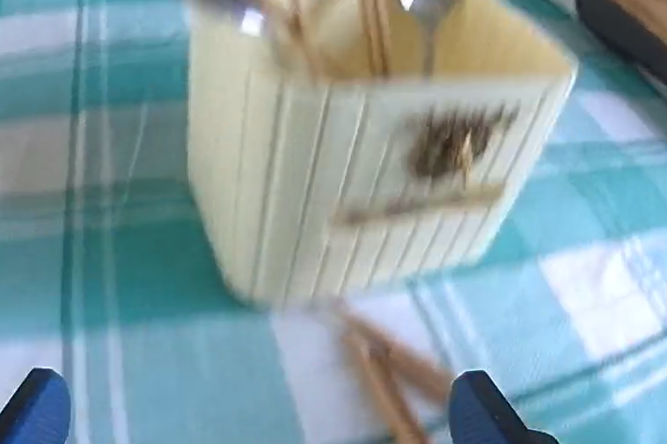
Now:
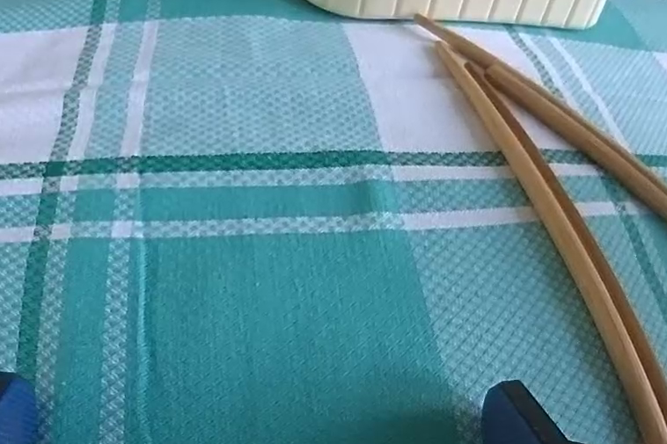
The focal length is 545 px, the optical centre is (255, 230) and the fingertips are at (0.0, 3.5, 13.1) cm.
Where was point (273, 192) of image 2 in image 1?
out of view
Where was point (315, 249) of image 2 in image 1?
out of view
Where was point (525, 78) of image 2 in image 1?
[417, 351]
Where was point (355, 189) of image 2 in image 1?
out of view
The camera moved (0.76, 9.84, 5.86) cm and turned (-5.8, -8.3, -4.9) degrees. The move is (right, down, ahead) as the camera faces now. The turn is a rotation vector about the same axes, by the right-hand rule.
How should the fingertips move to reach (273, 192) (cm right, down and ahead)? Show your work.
Match in image 1: out of view, so can't triangulate
Depth by eye ~ 14.9 cm
Right of the camera = (x - centre x) * depth / focal length = (273 - 255) * 14.9 / 545 = 0.5 cm
Down from the camera = (y - centre y) * depth / focal length = (192 - 230) * 14.9 / 545 = -1.0 cm
Offset = (right, down, depth) - fingertips = (0.5, -1.0, 14.9) - (0.0, 3.5, 13.1) = (0.5, -4.5, 1.8) cm
Is that point where the fingertips would close? no
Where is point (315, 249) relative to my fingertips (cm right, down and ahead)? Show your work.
Match in image 1: out of view, so can't triangulate
Depth by eye ~ 13.8 cm
Right of the camera = (x - centre x) * depth / focal length = (315 - 255) * 13.8 / 545 = 1.5 cm
Down from the camera = (y - centre y) * depth / focal length = (249 - 230) * 13.8 / 545 = 0.5 cm
Offset = (right, down, depth) - fingertips = (1.5, 0.5, 13.8) - (0.0, 3.5, 13.1) = (1.5, -3.0, 0.7) cm
Is that point where the fingertips would close? no
